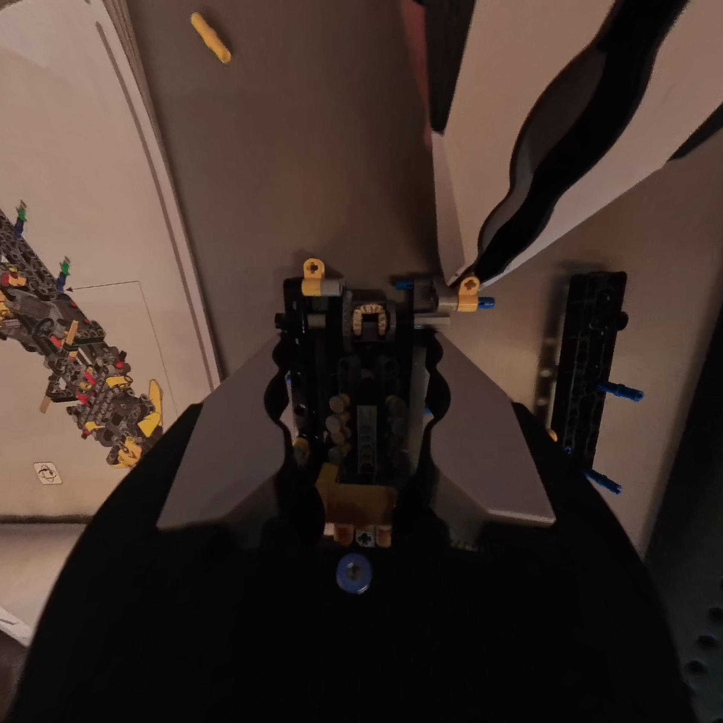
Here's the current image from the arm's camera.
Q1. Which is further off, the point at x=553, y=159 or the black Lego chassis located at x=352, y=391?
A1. the black Lego chassis located at x=352, y=391

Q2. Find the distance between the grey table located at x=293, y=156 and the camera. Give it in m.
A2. It's about 0.135 m away.

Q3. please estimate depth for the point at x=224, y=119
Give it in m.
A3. That's 0.132 m.

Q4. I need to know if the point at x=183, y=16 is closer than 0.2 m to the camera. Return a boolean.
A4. True

